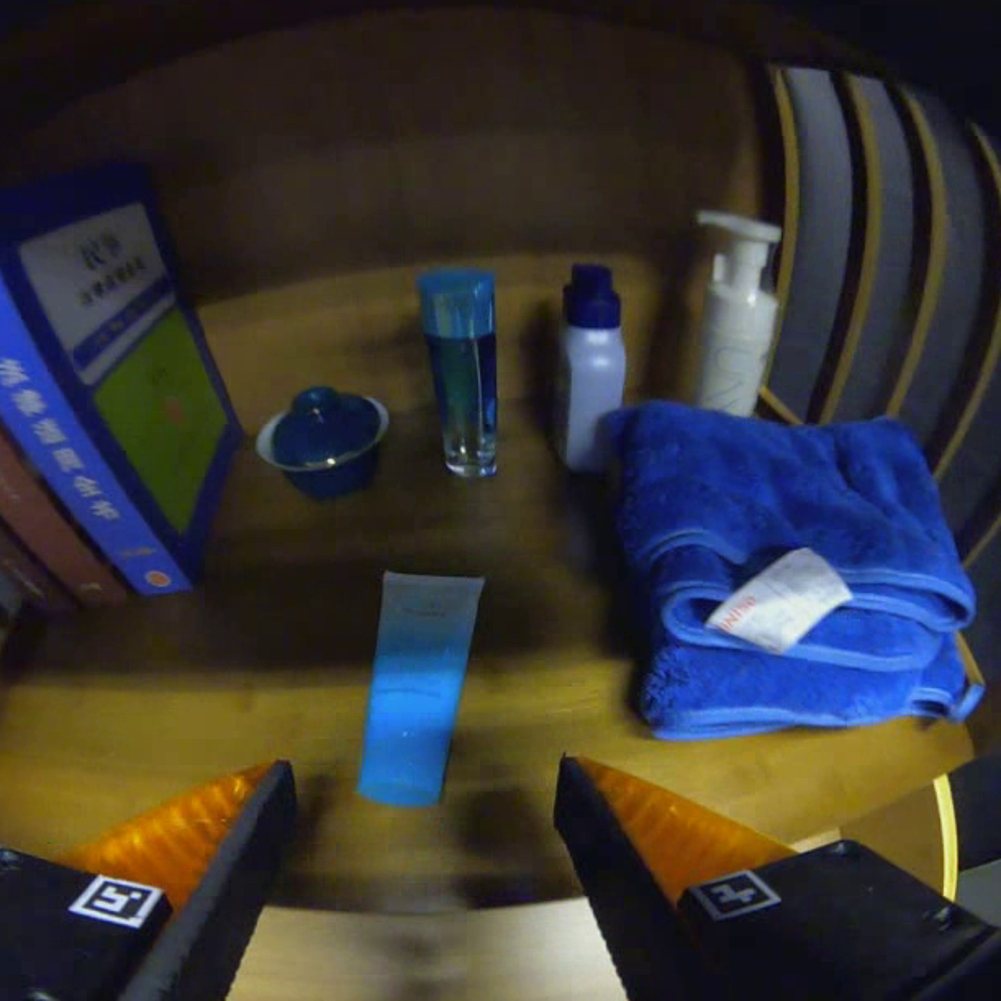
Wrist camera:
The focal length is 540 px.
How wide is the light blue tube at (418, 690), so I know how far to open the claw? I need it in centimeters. Approximately 3.8 centimeters
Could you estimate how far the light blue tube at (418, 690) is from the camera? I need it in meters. Approximately 0.220 meters
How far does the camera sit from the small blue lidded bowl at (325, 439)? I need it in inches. Approximately 10.9 inches
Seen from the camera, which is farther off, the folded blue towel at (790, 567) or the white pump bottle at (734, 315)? The white pump bottle
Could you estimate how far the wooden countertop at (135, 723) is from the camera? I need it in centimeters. Approximately 22.2 centimeters
